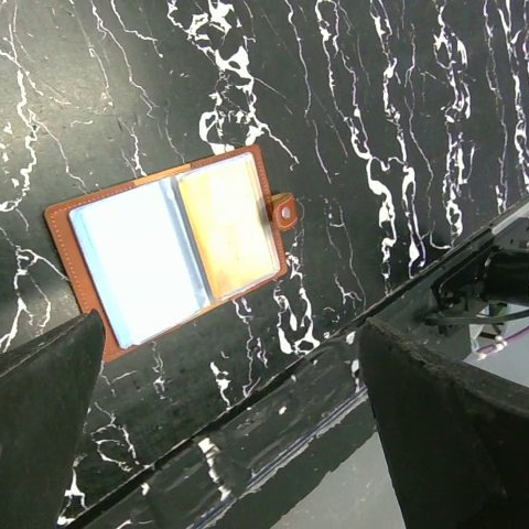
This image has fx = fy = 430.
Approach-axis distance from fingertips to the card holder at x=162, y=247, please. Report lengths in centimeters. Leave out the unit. 11.1
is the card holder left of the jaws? yes
